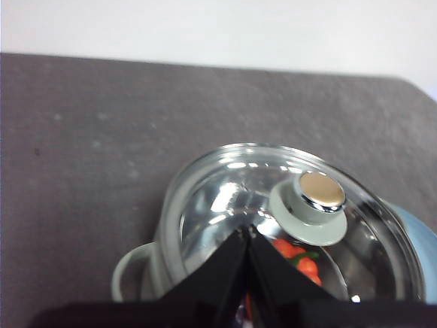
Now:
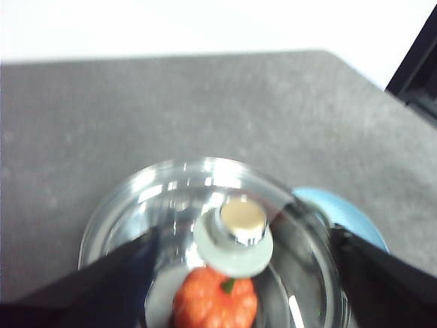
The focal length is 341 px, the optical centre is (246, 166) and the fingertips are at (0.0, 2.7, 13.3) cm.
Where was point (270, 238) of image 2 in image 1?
[344, 218]
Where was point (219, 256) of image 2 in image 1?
[293, 222]
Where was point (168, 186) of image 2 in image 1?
[249, 163]
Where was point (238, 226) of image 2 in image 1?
[316, 195]
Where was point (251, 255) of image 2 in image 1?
[324, 228]
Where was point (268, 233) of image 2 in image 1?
[343, 213]
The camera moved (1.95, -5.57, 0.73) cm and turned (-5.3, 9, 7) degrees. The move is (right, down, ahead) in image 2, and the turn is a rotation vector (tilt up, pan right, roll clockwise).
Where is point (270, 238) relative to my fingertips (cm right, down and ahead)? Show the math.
In image 1: (344, 218)
Lens distortion: small
With the camera's turn undone = (344, 218) rotated by (5.3, -9, -7) degrees = (291, 176)
Disparity in y = 176 - 238 = -62 px
Pixels from centre = 176 - 166 = 10 px
Depth = (focal length × move down - pixels from centre × move ahead) / disparity = (341 × (-5.57) - 10 × 0.73) / (-62) = (-1899.37 - 7.3) / (-62) = -1906.67 / (-62) = 30.8 cm
Right of the camera = (x - centre x) × depth / focal length = (270 - 246) × 30.8 / 341 = 2.2 cm
Down from the camera = (y - centre y) × depth / focal length = (238 - 166) × 30.8 / 341 = 6.5 cm
From the fingertips = (right, down, depth) - fingertips = (2.2, 6.5, 30.8) - (0.0, 2.7, 13.3) = (2.2, 3.8, 17.5) cm
Is that point where the fingertips would close? no
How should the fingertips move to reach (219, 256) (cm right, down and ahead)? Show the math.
In image 1: (293, 222)
Lens distortion: small
With the camera's turn undone = (293, 222) rotated by (5.3, -9, -7) degrees = (243, 187)
Disparity in y = 187 - 256 = -69 px
Pixels from centre = 187 - 166 = 21 px
Depth = (focal length × move down - pixels from centre × move ahead) / disparity = (341 × (-5.57) - 21 × 0.73) / (-69) = (-1899.37 - 15.33) / (-69) = -1914.7 / (-69) = 27.7 cm
Right of the camera = (x - centre x) × depth / focal length = (219 - 246) × 27.7 / 341 = -2.2 cm
Down from the camera = (y - centre y) × depth / focal length = (256 - 166) × 27.7 / 341 = 7.3 cm
From the fingertips = (right, down, depth) - fingertips = (-2.2, 7.3, 27.7) - (0.0, 2.7, 13.3) = (-2.2, 4.6, 14.4) cm
Is that point where the fingertips would close? no
